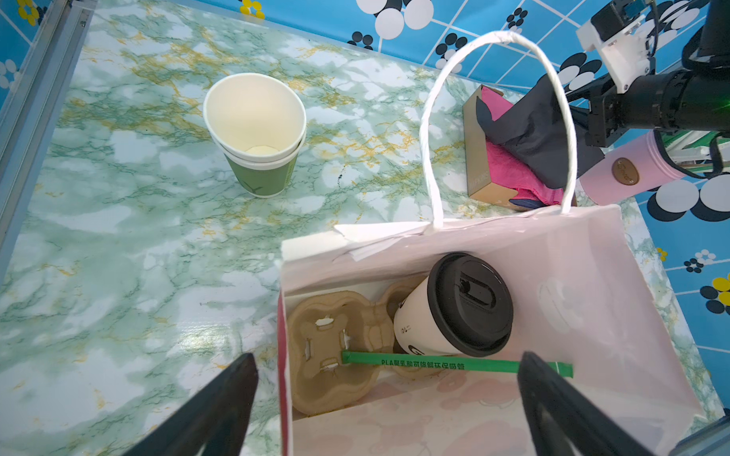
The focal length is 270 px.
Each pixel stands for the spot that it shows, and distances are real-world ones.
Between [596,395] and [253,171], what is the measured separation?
13.14 inches

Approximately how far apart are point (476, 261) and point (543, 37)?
0.569 m

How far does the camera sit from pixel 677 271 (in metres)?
0.613

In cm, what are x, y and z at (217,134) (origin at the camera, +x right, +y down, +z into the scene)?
(-13.7, -8.3, 25.6)

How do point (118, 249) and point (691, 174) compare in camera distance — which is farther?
point (691, 174)

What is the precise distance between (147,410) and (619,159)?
843mm

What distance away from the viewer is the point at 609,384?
173 mm

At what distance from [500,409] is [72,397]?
37.3cm

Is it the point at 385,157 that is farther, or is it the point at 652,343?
the point at 385,157

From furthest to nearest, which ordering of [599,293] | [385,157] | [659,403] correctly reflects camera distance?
[385,157], [599,293], [659,403]

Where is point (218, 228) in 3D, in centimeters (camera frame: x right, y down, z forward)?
(-17.8, 0.0, 33.9)

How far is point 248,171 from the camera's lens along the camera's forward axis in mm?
280

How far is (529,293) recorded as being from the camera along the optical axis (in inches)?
9.14

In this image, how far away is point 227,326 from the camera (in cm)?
31.4

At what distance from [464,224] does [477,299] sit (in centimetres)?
12.8

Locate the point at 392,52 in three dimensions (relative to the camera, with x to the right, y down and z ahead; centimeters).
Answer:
(6.0, -35.0, 55.1)

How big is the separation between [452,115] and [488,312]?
42.5 cm

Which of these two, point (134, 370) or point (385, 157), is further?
point (385, 157)

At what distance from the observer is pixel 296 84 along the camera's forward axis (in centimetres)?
43.8

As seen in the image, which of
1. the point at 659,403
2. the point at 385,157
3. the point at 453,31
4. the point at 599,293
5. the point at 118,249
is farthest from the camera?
the point at 453,31

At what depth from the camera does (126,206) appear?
31.8 centimetres

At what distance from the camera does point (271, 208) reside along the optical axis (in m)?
0.366

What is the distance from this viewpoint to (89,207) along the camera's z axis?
1.009 feet
